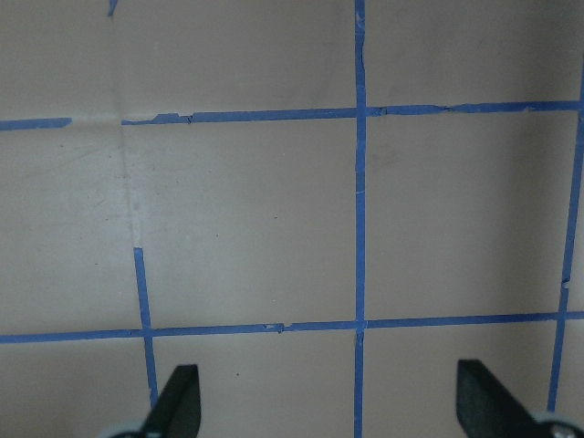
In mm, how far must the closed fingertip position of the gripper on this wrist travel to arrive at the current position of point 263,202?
316

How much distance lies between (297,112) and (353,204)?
116mm

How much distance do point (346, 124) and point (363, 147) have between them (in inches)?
1.20

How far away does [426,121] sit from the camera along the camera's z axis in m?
0.45

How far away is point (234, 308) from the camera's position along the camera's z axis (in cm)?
48.9

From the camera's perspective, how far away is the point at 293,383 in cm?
51.0

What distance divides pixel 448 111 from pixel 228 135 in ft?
0.77

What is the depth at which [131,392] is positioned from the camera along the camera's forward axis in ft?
1.67

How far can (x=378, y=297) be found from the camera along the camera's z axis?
1.607 ft

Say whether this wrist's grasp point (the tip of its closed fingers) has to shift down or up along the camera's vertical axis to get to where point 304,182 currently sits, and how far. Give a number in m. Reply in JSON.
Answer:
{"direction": "up", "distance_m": 0.097}

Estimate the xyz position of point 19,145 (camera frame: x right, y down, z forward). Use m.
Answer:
(-0.289, -0.078, 0.445)

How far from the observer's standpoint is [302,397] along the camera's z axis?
1.688ft

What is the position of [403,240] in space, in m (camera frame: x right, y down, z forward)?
(0.123, 0.024, 0.477)

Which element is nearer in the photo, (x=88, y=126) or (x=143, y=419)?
(x=88, y=126)

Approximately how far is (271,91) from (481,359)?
0.40 meters

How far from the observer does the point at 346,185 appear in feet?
1.52

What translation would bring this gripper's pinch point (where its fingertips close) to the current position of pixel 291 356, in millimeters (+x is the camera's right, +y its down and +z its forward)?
(-15, 105, 343)

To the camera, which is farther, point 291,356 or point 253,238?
point 291,356

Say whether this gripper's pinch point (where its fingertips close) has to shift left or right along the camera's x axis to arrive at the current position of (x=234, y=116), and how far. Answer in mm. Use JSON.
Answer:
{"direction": "left", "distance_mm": 73}

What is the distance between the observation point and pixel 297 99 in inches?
17.42

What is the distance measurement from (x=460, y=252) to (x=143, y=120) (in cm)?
37.5

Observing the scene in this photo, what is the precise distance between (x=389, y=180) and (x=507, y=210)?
138 millimetres

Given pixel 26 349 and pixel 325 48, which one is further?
pixel 26 349

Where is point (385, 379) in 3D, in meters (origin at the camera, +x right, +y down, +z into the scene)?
(0.110, 0.193, 0.512)

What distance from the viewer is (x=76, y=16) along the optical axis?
0.42 metres
